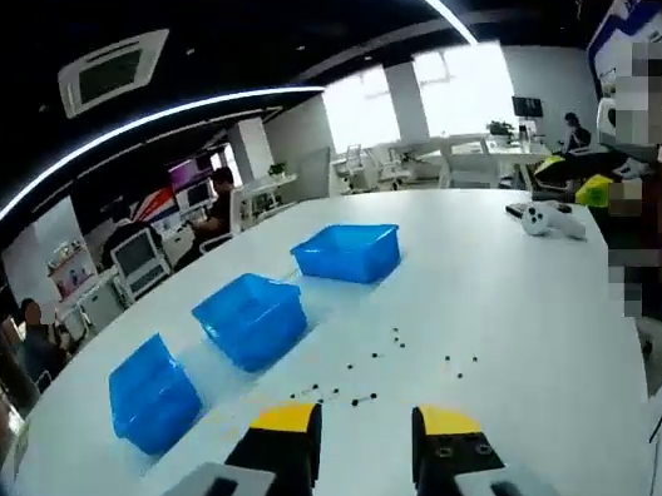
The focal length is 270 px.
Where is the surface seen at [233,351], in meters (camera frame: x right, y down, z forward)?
(-0.116, 0.115, 0.276)

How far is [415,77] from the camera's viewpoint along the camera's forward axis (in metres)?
3.581

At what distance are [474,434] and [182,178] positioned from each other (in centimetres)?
333.8

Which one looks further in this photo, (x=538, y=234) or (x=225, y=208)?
(x=225, y=208)

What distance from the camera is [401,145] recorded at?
13.755 feet

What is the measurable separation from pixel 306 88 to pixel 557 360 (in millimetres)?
5237

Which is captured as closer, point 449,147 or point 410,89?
point 449,147

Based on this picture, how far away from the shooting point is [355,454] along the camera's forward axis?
0.527ft

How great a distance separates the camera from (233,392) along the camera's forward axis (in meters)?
0.263

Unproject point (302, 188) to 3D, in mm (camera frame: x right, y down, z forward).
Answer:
(-199, -415, 1808)

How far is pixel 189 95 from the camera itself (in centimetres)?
294.4

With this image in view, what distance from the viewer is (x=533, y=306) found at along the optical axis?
0.793 ft

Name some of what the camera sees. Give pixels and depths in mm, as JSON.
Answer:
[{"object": "white bench", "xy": [503, 301], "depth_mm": 270}, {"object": "resistors", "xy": [374, 355], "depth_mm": 262}]

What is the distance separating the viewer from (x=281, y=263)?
0.605 metres

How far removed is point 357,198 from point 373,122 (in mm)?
3935

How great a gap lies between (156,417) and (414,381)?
0.928ft

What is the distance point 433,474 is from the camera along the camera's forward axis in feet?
0.170

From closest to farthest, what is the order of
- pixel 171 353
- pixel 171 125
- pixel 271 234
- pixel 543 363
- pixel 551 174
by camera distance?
pixel 543 363 → pixel 551 174 → pixel 171 353 → pixel 271 234 → pixel 171 125
